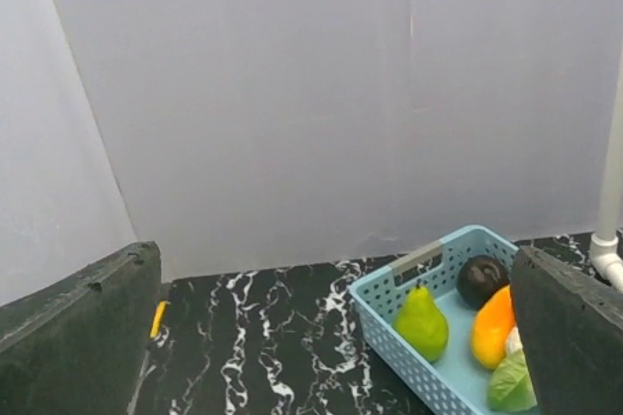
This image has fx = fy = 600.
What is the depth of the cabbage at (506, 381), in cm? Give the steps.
Real span ≈ 4.9 cm
Edges: (502, 363), (514, 411)
Apparent span = √((514 - 502)² + (411 - 363)²) = 49 px
Distance from the camera = focal length · real span / apparent span = 600 · 4.9 / 49 = 60.0 cm
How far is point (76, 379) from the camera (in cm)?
10.3
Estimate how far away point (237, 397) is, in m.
0.70
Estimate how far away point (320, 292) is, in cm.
83.8
